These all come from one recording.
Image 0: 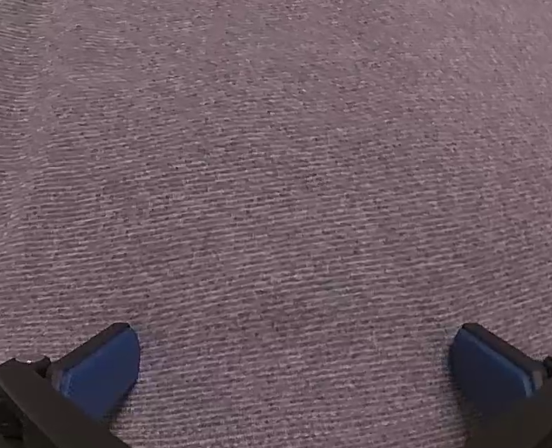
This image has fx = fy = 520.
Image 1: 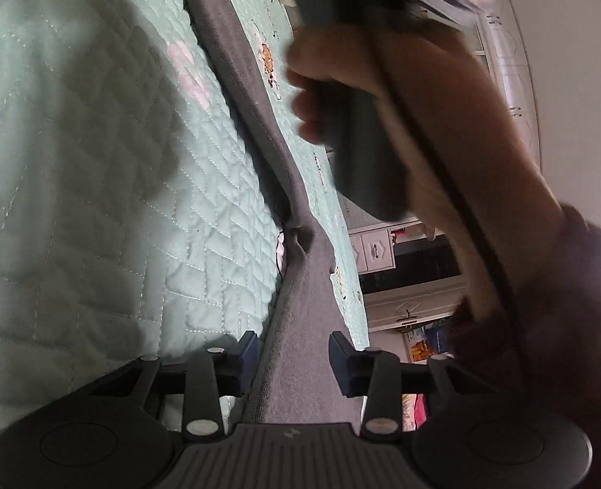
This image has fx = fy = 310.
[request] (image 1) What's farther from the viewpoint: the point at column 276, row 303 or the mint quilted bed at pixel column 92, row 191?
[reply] The point at column 276, row 303
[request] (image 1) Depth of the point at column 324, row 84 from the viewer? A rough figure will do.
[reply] 129 millimeters
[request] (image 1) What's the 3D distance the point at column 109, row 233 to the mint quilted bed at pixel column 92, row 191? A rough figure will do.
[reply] 15 millimeters
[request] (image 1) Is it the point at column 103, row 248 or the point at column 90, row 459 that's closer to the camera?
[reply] The point at column 90, row 459
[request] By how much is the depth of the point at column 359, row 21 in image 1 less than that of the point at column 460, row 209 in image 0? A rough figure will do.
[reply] 70 millimeters
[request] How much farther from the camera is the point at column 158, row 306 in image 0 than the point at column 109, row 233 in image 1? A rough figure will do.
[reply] 60 millimeters
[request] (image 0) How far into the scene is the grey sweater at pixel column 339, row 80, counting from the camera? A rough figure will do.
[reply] 185 millimeters
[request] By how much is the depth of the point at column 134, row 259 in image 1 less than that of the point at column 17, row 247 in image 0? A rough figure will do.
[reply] 56 millimeters
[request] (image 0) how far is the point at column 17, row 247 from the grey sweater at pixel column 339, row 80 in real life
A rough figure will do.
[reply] 126 millimeters
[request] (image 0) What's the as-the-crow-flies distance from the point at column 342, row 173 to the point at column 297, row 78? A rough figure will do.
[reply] 44 millimeters
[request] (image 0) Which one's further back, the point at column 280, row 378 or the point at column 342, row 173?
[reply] The point at column 342, row 173
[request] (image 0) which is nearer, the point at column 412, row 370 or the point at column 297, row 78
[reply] The point at column 412, row 370
